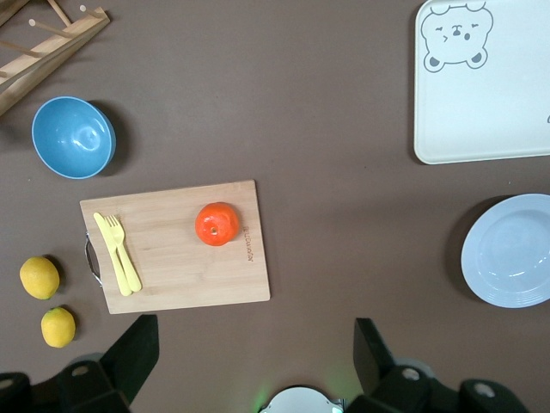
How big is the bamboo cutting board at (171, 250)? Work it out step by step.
Physical size ~ 32.5 cm
Edges: (97, 259), (261, 240)
Size in pixels = sqrt((261 - 97)**2 + (259 - 240)**2) = 165 px
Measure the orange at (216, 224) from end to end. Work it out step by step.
Physical size ~ 7.5 cm
Edges: (195, 224), (239, 224)
Size in pixels = 239 - 195 = 44 px
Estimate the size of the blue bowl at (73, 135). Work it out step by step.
Physical size ~ 13.3 cm
Edges: (45, 164), (99, 110)
Size in pixels = sqrt((99 - 45)**2 + (164 - 110)**2) = 76 px
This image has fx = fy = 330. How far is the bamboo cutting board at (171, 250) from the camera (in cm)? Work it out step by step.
Depth = focal length * physical size / size in pixels = 330 * 32.5 / 165 = 65.0 cm
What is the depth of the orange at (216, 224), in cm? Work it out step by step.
Depth = focal length * physical size / size in pixels = 330 * 7.5 / 44 = 56.2 cm
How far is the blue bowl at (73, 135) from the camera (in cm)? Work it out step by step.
Depth = focal length * physical size / size in pixels = 330 * 13.3 / 76 = 57.8 cm
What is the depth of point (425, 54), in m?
0.552
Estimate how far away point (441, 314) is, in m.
0.669
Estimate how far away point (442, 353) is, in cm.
69.0
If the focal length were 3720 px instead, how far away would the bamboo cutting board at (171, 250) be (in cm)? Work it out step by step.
Depth = focal length * physical size / size in pixels = 3720 * 32.5 / 165 = 732.7 cm
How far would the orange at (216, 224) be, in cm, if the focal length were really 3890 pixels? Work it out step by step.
Depth = focal length * physical size / size in pixels = 3890 * 7.5 / 44 = 663.1 cm
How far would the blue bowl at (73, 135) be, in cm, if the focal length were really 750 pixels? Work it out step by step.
Depth = focal length * physical size / size in pixels = 750 * 13.3 / 76 = 131.2 cm
